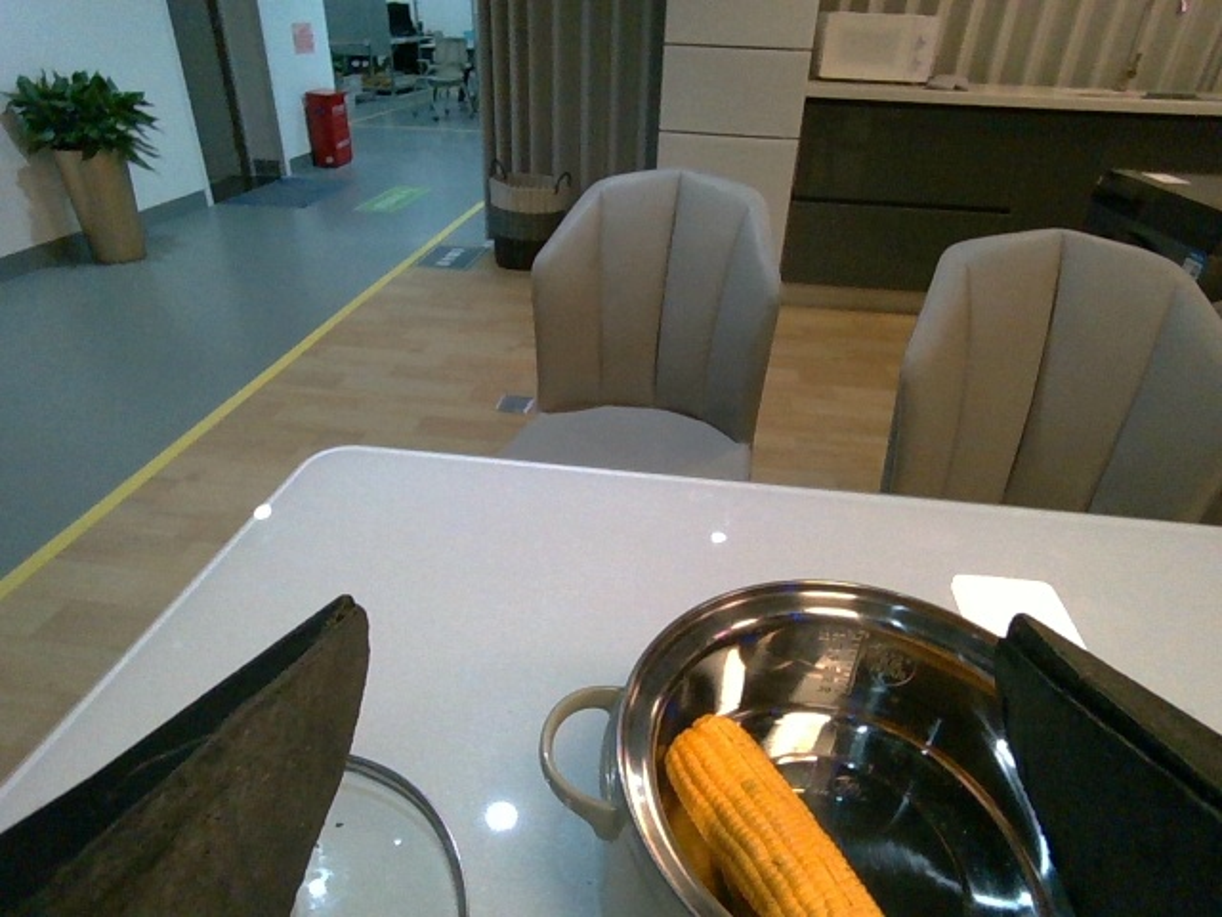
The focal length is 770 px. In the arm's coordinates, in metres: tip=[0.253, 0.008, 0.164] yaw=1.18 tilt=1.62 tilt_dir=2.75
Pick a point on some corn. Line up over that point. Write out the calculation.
Corn: pixel (770, 845)
Spot straight below the gripper: below the image
Error right in the image ≈ 0.071 m
Error up in the image ≈ 0.144 m
Image right, in the arm's axes = (cos(yaw), sin(yaw)) = (cos(1.18), sin(1.18)) = (0.381, 0.925)
Image up, in the arm's axes = (-sin(yaw), cos(yaw)) = (-0.925, 0.381)
Move = error right × image right + error up × image up = 0.071 × (0.381, 0.925) + 0.144 × (-0.925, 0.381) = (-0.106, 0.121) m
New position = tip + move = (0.253, 0.008) + (-0.106, 0.121) = (0.147, 0.129) m
Length of the move = √((-0.106)² + 0.121²) = 0.161 m
Lined up before the move (within 0.02 m)? 0.161 ≥ 0.02, so no
